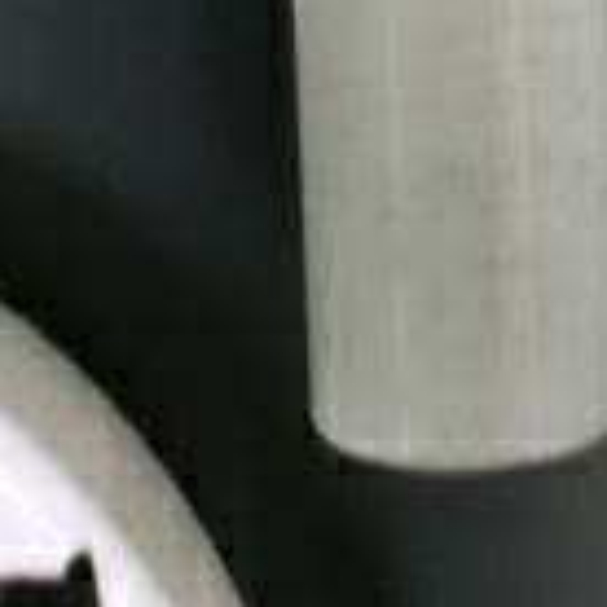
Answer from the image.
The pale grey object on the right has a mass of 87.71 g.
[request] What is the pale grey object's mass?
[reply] The pale grey object's mass is 87.71 g.
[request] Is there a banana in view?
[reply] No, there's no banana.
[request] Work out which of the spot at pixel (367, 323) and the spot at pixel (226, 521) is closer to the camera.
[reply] spot at pixel (367, 323)
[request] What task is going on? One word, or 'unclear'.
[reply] Unclear
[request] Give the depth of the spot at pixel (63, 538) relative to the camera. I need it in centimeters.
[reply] 11.0
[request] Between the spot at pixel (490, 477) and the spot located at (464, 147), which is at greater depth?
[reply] spot at pixel (490, 477)
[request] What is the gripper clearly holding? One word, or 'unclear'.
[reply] Unclear
